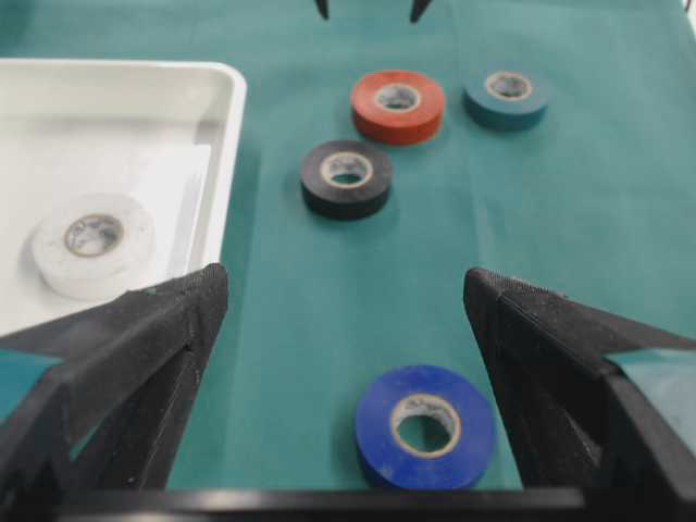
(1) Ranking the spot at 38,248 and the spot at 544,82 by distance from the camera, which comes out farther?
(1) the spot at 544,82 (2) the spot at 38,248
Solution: (1)
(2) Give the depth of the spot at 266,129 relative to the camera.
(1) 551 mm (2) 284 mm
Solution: (1)
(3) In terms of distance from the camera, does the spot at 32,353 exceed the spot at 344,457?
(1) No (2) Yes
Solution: (1)
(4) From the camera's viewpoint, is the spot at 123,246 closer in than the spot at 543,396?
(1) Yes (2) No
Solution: (2)
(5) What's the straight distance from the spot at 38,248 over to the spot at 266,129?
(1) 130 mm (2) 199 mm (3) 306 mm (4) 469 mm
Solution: (2)
